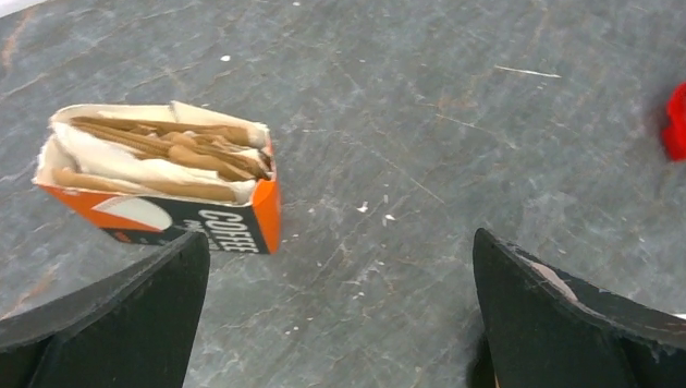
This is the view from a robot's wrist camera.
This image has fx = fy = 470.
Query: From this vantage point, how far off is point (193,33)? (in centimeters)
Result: 47.1 cm
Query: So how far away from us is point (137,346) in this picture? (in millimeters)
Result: 98 mm
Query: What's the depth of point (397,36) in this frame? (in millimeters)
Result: 488 mm
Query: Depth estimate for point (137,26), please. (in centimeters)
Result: 46.9 cm
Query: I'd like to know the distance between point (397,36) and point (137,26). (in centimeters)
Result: 26.5 cm
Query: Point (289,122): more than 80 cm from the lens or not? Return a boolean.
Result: False
